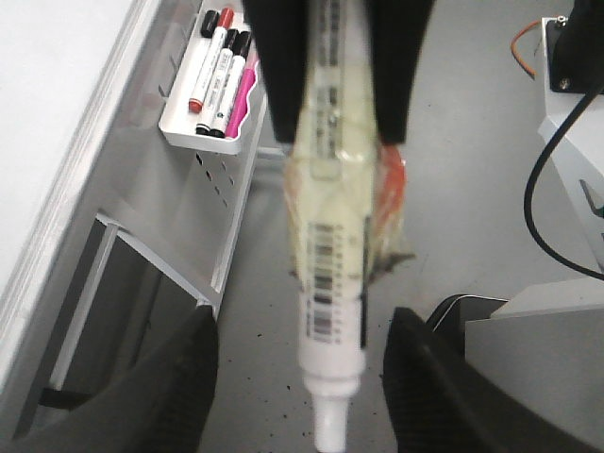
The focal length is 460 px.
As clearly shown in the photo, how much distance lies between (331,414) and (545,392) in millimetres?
603

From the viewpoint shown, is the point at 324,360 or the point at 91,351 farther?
the point at 91,351

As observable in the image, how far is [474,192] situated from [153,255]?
890 millimetres

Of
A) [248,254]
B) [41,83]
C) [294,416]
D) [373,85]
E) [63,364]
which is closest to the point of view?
[373,85]

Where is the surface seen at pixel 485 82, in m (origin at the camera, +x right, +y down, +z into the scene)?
(0.505, -0.345, 1.294)

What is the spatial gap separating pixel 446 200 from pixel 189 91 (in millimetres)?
807

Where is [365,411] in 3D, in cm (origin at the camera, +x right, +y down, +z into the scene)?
(12.8, 41.6, 95.4)

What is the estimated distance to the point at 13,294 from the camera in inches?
10.39

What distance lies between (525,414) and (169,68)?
1.580 feet

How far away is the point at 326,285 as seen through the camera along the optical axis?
0.094 meters

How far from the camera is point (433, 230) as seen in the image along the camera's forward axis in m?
1.115

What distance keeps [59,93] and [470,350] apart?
2.440 feet

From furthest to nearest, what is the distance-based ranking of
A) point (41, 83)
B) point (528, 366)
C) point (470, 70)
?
point (470, 70), point (528, 366), point (41, 83)

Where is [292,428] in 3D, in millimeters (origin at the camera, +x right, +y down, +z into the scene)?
(-22, 449, 952)

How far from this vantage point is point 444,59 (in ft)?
4.396

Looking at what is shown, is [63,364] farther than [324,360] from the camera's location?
Yes

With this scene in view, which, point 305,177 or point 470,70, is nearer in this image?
point 305,177

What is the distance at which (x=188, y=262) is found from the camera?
1.904 feet

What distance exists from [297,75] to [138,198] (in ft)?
1.266

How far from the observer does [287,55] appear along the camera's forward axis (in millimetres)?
88

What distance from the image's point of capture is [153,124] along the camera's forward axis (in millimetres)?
462

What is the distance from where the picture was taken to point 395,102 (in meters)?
0.090

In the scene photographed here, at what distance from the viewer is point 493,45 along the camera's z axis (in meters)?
1.348
